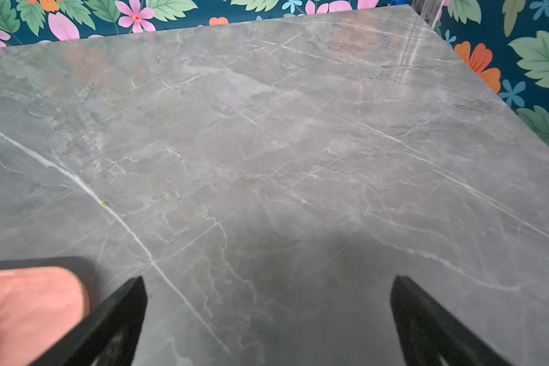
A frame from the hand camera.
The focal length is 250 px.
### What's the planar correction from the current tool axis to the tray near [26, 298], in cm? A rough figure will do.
left 15cm / down 7cm

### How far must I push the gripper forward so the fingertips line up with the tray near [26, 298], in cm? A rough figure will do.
4cm

